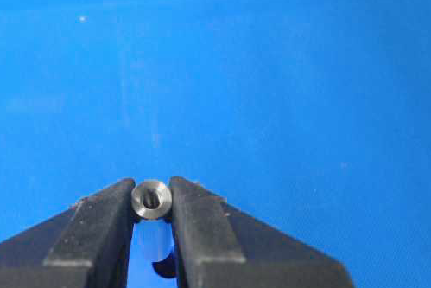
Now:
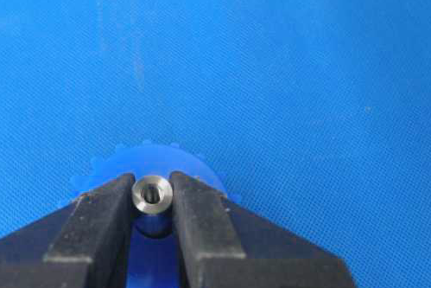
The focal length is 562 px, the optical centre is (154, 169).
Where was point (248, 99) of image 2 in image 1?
[243, 159]
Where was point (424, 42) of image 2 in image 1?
[394, 106]
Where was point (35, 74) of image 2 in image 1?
[67, 143]
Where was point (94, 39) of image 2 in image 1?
[114, 112]
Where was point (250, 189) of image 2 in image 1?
hidden
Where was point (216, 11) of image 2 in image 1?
[215, 85]
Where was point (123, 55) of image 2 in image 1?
[139, 125]
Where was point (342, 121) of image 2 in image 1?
[323, 176]
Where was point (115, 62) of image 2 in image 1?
[132, 131]
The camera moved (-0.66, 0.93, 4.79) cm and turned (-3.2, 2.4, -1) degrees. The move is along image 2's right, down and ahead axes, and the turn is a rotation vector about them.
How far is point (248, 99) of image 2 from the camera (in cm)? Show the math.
In image 1: (243, 159)
Lens distortion: small
Without the rotation = (243, 159) rotated by (3.2, -2.4, 1) degrees = (220, 129)
Disparity in y = 129 - 99 = 30 px
Pixels from centre = 129 - 169 = -40 px
Depth = (focal length × move down - pixels from centre × move ahead) / disparity = (562 × 0.93 - (-40) × 4.79) / 30 = (522.66 - (-191.6)) / 30 = 714.26 / 30 = 23.8 cm
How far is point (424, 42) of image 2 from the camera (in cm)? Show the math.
In image 1: (394, 106)
Lens distortion: small
Without the rotation = (394, 106) rotated by (3.2, -2.4, 1) degrees = (370, 79)
Disparity in x = 370 - 424 = -54 px
Pixels from centre = 370 - 154 = 216 px
Depth = (focal length × move right - pixels from centre × move ahead) / disparity = (562 × (-0.66) - 216 × 4.79) / (-54) = (-370.92 - 1034.64) / (-54) = -1405.56 / (-54) = 26.0 cm
